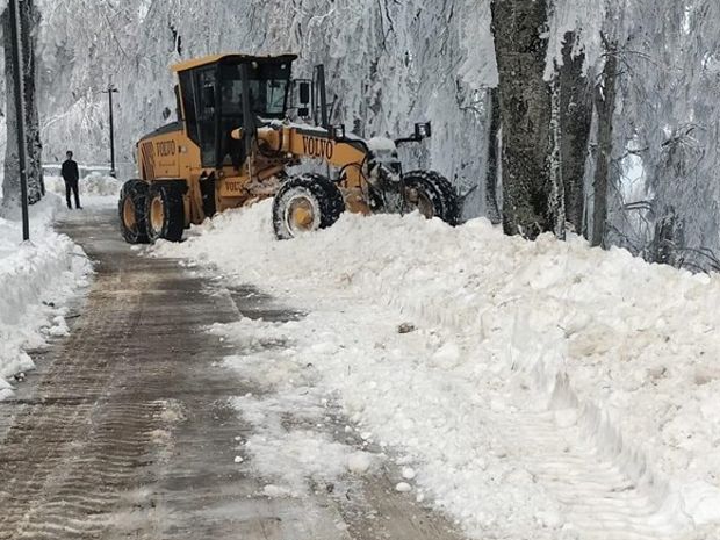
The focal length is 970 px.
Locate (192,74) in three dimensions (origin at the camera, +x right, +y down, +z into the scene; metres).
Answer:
(-2.94, -3.44, 16.83)

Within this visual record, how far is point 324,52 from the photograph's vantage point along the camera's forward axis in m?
18.7

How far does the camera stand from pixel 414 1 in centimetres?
1813

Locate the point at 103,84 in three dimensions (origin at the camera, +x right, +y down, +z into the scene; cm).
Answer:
(-763, -556, 2828)

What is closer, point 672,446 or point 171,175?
point 672,446

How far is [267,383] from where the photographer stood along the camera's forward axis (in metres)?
6.38

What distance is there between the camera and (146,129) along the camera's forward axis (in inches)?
1192

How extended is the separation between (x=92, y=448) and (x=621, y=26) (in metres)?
15.3

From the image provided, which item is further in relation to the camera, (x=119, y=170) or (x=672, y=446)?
(x=119, y=170)

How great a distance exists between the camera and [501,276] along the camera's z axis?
27.2ft

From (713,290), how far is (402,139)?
365 inches

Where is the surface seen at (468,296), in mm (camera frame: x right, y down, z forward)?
(860, 213, 8086)

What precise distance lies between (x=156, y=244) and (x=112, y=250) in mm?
811

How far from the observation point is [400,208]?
1389 cm

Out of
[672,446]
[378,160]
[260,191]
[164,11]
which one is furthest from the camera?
[164,11]

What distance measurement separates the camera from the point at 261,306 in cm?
980

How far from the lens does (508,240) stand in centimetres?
929

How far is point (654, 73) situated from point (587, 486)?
16989mm

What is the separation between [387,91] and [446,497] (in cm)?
1511

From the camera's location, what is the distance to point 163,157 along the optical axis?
18637mm

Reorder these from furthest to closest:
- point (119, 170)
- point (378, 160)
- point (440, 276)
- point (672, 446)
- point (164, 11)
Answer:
point (119, 170) > point (164, 11) > point (378, 160) > point (440, 276) > point (672, 446)

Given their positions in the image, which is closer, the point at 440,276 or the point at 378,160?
the point at 440,276

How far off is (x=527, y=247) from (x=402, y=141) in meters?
6.63
